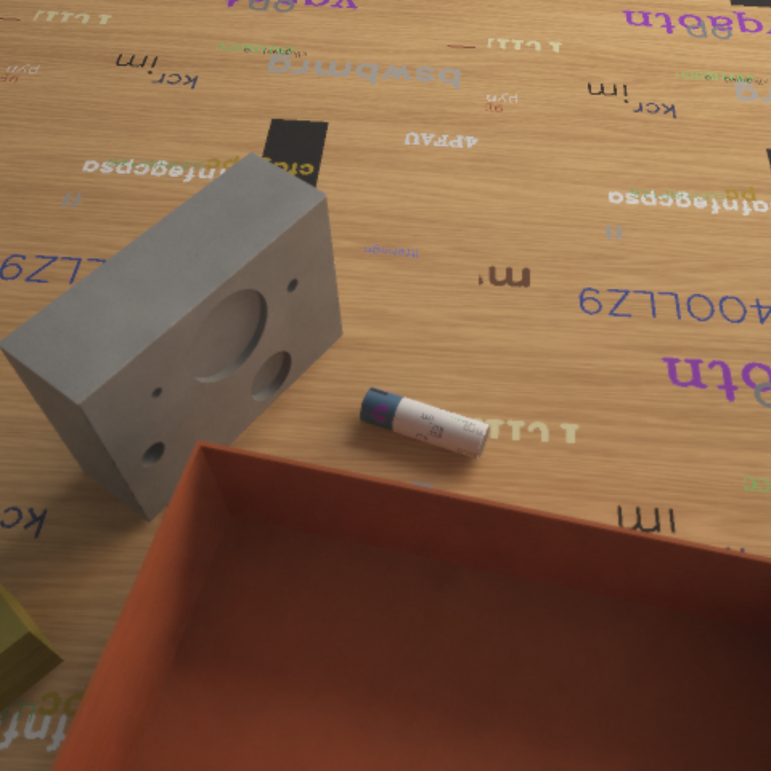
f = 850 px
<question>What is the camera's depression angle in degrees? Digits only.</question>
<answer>56</answer>
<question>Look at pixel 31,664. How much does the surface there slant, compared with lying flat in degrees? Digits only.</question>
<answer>90</answer>
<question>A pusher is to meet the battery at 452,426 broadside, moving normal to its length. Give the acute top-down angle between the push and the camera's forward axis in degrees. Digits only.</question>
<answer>22</answer>
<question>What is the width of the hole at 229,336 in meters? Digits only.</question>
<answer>0.04</answer>
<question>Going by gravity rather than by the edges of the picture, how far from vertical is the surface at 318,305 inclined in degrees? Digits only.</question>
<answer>0</answer>
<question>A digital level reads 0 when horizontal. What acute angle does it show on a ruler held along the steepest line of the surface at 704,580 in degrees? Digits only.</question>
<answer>90</answer>
